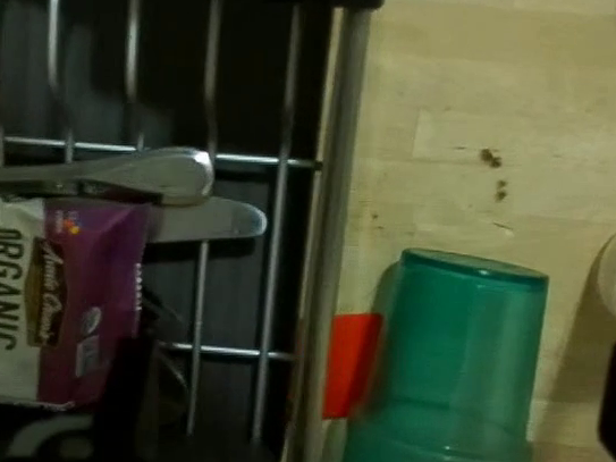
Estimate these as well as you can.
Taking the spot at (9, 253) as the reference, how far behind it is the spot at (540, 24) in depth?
8.6 centimetres behind.

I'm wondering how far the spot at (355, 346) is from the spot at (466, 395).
It's about 7.3 centimetres.

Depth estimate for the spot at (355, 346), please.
Roughly 41.7 centimetres.

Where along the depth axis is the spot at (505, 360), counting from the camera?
Its depth is about 36.2 centimetres.

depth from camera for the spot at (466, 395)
I'd say 36.0 centimetres.

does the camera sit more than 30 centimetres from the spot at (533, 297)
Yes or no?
yes

